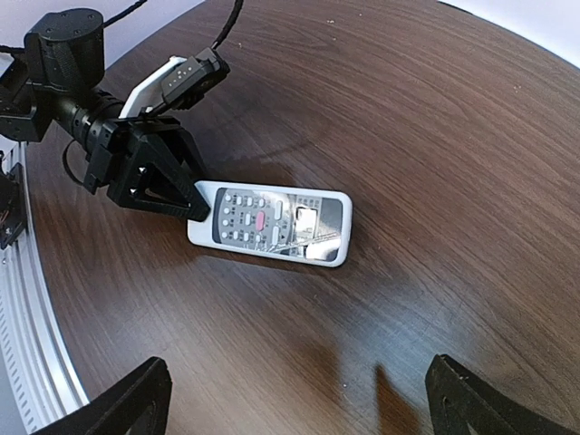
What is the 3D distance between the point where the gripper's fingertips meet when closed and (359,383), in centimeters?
11.8

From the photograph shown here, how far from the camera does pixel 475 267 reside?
0.666 ft

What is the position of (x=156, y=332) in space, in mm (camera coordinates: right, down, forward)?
(-117, 98, 230)

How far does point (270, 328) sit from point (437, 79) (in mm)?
309

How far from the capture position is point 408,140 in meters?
0.268

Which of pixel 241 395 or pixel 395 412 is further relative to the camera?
pixel 241 395

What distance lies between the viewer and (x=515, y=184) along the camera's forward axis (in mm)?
225

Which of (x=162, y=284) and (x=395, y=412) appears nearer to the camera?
(x=395, y=412)

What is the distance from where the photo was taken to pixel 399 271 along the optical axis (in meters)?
0.216

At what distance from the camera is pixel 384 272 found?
218mm

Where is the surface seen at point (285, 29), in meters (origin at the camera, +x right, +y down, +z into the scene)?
(-0.014, -0.281, 0.407)

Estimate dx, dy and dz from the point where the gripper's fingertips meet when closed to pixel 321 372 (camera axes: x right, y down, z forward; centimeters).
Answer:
(1.7, 5.4, 10.2)

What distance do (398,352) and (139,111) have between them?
0.878 feet

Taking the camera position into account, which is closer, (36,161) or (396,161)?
(396,161)

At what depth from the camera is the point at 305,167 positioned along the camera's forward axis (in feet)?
0.905

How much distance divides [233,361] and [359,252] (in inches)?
4.95

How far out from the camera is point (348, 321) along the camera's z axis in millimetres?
207

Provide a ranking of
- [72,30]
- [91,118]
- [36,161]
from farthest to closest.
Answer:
[36,161], [91,118], [72,30]

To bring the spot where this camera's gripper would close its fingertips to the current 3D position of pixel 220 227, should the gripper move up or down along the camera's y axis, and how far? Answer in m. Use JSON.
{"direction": "up", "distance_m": 0.046}

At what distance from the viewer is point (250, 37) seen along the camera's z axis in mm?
414

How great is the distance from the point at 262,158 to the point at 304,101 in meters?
0.083

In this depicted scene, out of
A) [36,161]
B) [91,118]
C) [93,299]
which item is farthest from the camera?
[36,161]

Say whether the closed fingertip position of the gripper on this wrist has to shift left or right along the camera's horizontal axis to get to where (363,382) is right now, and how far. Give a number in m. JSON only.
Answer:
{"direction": "right", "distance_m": 0.045}

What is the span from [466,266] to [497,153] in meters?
0.120

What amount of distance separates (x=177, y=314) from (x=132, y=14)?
627 millimetres

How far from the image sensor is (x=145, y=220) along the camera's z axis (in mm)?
287

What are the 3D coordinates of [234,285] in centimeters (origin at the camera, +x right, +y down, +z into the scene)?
(-4.8, 5.5, 23.7)
